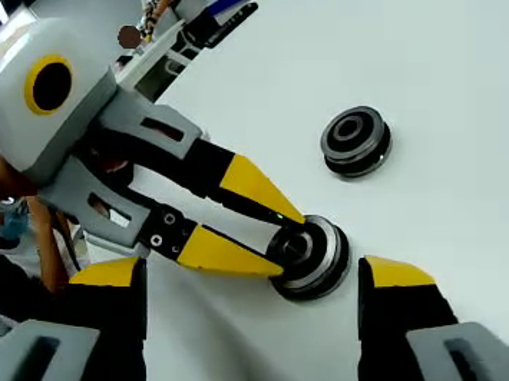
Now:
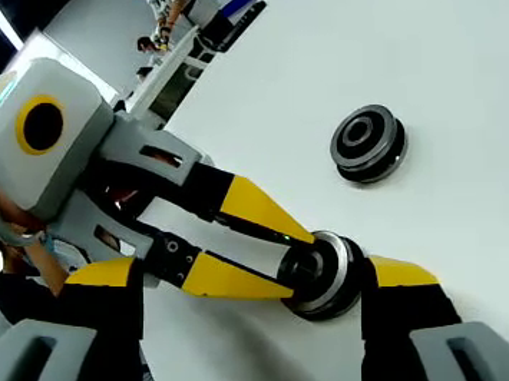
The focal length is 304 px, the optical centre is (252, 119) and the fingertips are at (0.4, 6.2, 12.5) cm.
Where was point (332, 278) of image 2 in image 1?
[320, 259]
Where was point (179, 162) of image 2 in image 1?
[181, 136]
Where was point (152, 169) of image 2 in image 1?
[153, 141]
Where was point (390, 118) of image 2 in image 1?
[379, 119]
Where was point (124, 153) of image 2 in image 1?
[124, 124]
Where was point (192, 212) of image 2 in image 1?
[186, 188]
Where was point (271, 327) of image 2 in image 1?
[254, 304]
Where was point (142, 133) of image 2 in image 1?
[144, 106]
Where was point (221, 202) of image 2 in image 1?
[221, 178]
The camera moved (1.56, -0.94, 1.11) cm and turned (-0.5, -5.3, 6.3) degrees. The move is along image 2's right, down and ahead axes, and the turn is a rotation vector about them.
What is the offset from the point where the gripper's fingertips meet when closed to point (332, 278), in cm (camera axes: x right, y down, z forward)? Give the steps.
Same point in image 1: (320, 259)
Lens distortion: large, but it mostly cancels out here
Corrected for the turn = (320, 259) rotated by (0.5, 5.3, -6.3) degrees = (365, 250)
Shift in x = 365 - 332 = 33 px
Pixels from centre = 365 - 252 = 113 px
Depth = (focal length · move right - pixels from centre · move ahead) / shift = (304 · 1.56 - 113 · 1.11) / 33 = (474.24 - 125.43) / 33 = 348.81 / 33 = 10.6 cm
Right of the camera ≈ 3.2 cm
Down from the camera ≈ 6.3 cm
From the fingertips = (right, down, depth) - fingertips = (3.2, 6.3, 10.6) - (0.4, 6.2, 12.5) = (2.8, 0.1, -1.9) cm
If I closed now, would that point be between the fingertips? maybe
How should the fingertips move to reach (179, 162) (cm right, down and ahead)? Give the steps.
Same point in image 1: (181, 136)
Lens distortion: small
Corrected for the turn = (181, 136) rotated by (0.5, 5.3, -6.3) degrees = (212, 139)
Shift in x = 212 - 179 = 33 px
Pixels from centre = 212 - 252 = -40 px
Depth = (focal length · move right - pixels from centre · move ahead) / shift = (304 · 1.56 - (-40) · 1.11) / 33 = (474.24 - (-44.4)) / 33 = 518.64 / 33 = 15.7 cm
Right of the camera ≈ -3.9 cm
Down from the camera ≈ 2.3 cm
From the fingertips = (right, down, depth) - fingertips = (-3.9, 2.3, 15.7) - (0.4, 6.2, 12.5) = (-4.3, -3.9, 3.2) cm
If I closed now, would that point be between the fingertips? no
